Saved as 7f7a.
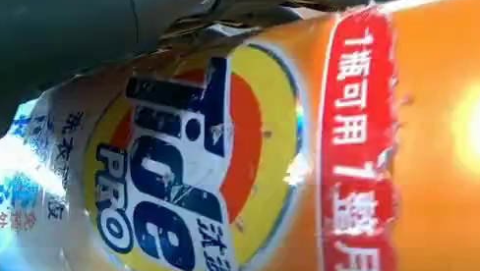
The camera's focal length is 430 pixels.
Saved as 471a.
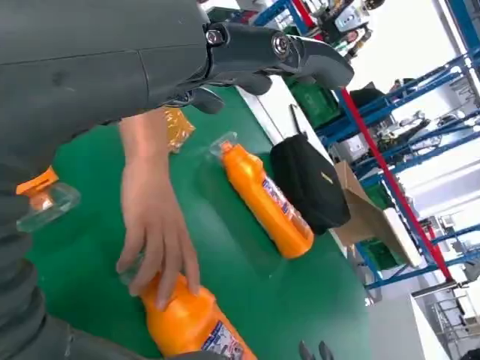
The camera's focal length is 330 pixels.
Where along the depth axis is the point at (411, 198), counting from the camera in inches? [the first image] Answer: 2.8 in.
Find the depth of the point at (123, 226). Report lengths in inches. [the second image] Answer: 15.8 in.
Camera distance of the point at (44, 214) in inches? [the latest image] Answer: 12.8 in.
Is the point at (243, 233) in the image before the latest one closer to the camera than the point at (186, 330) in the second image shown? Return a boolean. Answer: True
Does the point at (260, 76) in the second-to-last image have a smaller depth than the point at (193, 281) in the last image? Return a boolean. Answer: True
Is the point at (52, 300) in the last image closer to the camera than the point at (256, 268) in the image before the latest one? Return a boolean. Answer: False
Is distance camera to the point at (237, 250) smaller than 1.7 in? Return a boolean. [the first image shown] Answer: False
